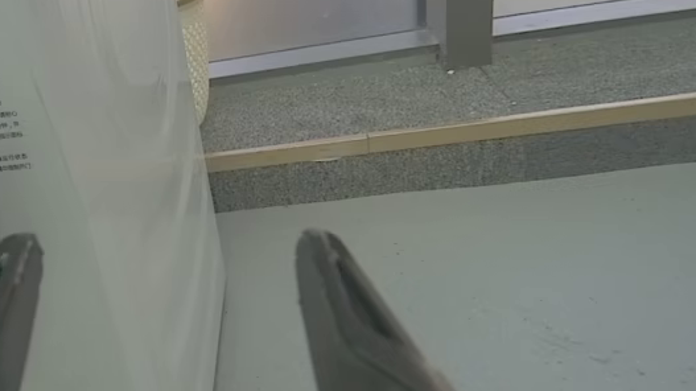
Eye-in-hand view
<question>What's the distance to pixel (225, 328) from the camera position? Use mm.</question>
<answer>It's about 891 millimetres away.</answer>
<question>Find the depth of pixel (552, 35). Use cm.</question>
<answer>It's roughly 135.6 centimetres from the lens.</answer>
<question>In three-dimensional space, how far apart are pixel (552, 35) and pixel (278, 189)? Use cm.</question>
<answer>Straight line: 62.2 centimetres.</answer>
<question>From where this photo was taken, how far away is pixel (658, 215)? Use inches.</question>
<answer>The depth is 42.4 inches.</answer>
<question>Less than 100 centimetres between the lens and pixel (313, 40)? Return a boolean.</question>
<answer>False</answer>
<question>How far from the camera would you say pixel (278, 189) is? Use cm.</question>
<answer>Roughly 112.2 centimetres from the viewpoint.</answer>
